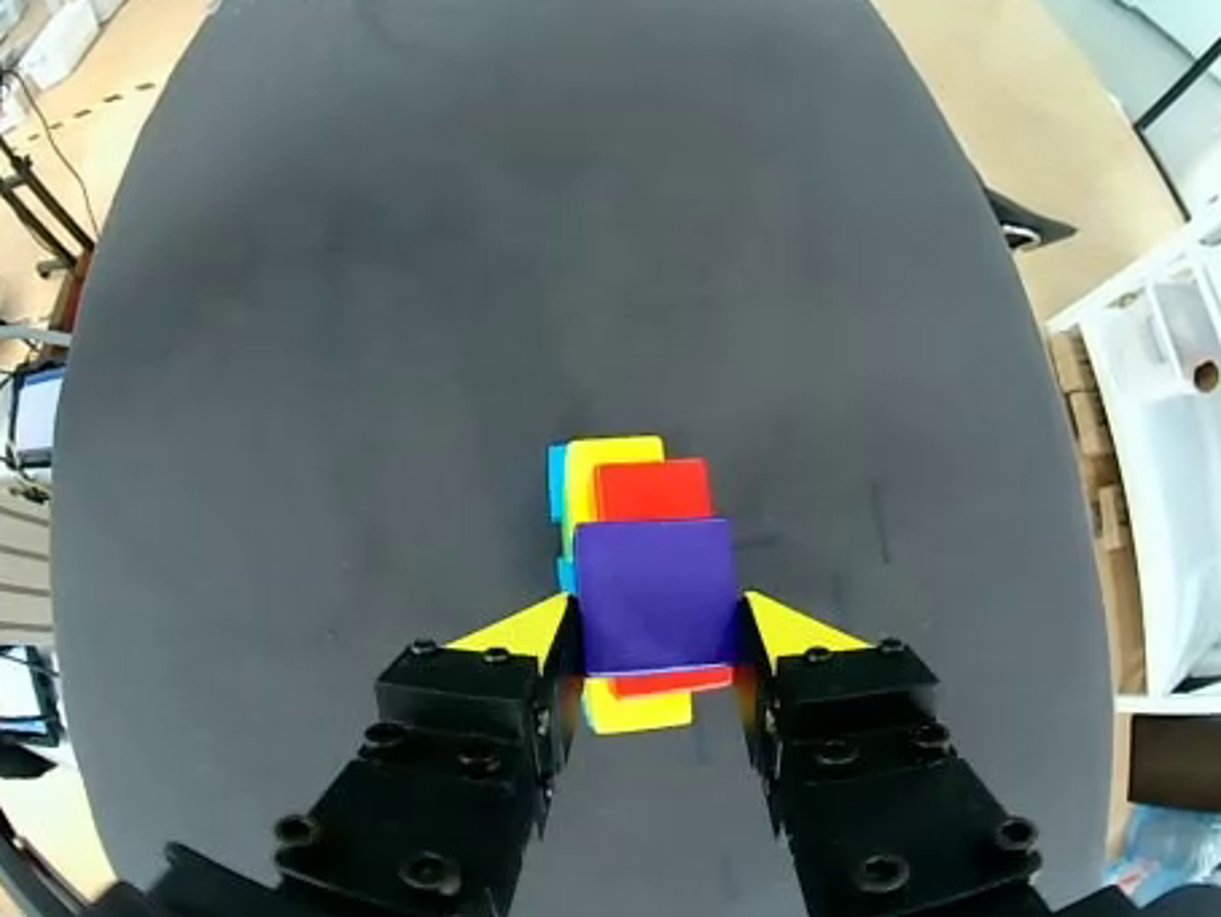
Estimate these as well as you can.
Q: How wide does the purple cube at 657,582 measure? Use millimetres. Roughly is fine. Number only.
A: 33
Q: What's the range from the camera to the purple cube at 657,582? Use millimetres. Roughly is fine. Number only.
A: 115
